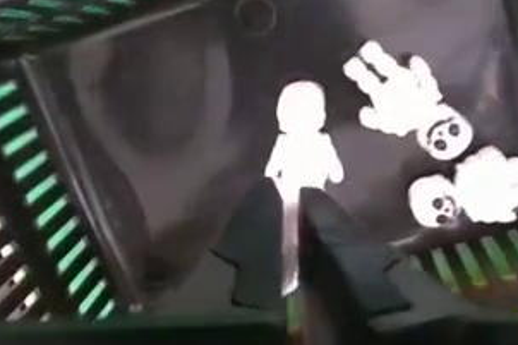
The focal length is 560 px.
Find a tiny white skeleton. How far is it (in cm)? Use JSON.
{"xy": [409, 110], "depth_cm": 13.5}
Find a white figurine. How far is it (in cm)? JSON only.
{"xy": [306, 163], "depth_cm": 14.2}
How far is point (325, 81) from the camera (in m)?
0.139
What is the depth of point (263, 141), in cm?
14.4
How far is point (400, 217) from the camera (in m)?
0.146
